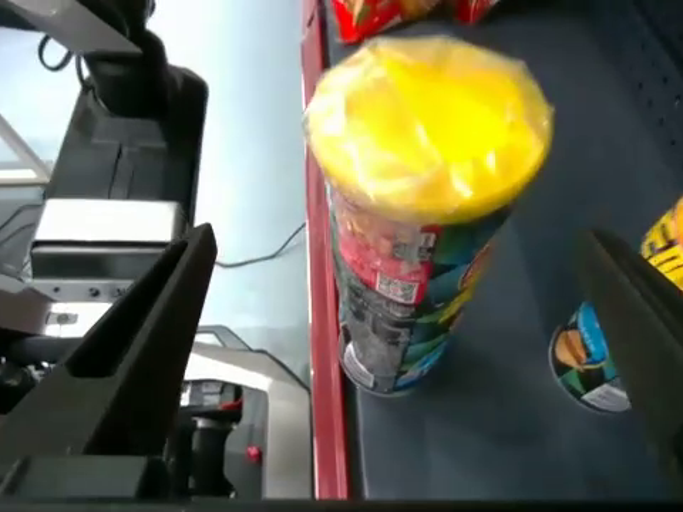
Seen from the camera, pixel <379, 235> lies at a depth of 12.8 centimeters.
Seen from the camera, pixel <548, 201> lies at a depth of 38.2 centimeters.
Seen from the camera, pixel <369, 440> lies at a depth of 29.1 centimeters.
Seen from the camera, pixel <380, 333> lies at a depth of 19.4 centimeters.
